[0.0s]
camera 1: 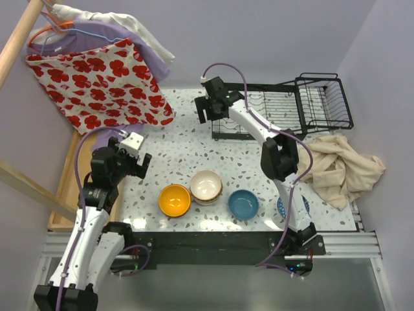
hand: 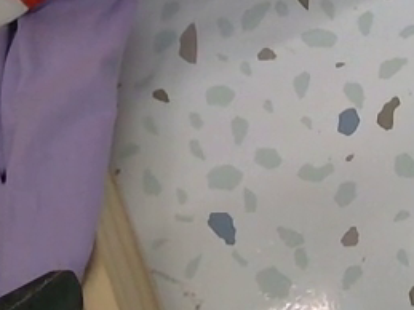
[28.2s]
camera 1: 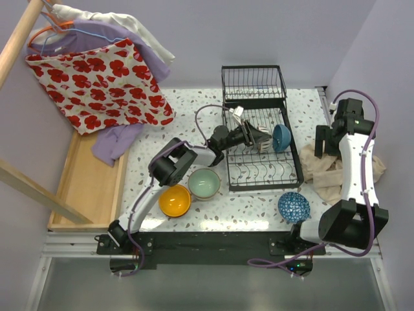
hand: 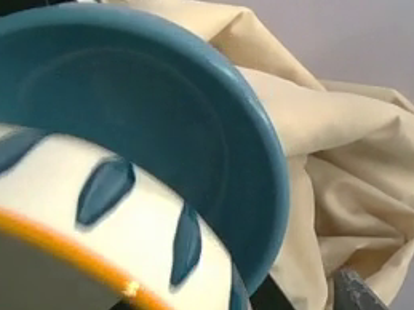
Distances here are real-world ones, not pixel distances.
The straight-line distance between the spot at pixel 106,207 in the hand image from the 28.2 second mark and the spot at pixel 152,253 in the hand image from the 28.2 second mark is 0.011 meters.
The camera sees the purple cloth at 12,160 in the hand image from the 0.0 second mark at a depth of 0.318 meters.
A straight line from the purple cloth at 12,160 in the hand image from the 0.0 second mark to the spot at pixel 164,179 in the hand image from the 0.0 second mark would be 0.084 meters long.
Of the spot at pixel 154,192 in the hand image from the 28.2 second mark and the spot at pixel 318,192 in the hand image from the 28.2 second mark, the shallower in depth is the spot at pixel 154,192 in the hand image from the 28.2 second mark.
